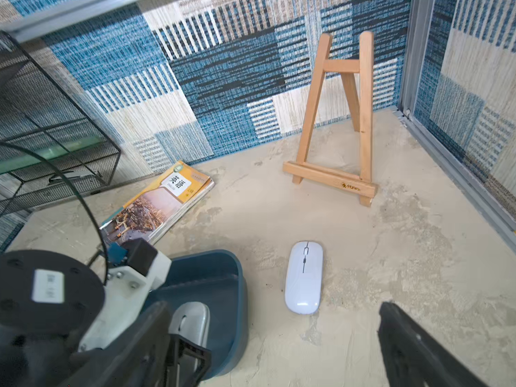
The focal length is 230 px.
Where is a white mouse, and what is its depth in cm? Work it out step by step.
Location: (304, 267)
Edges: (286, 276), (321, 278)
Apparent span = √((321 − 286)² + (278 − 276)²) = 35 px
Physical span ≈ 5.6 cm
Depth = focal length × physical span ÷ apparent span = 230 × 5.6 ÷ 35 = 36.8 cm
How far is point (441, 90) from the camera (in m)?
0.527
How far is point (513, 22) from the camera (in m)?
0.342
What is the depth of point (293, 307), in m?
0.360
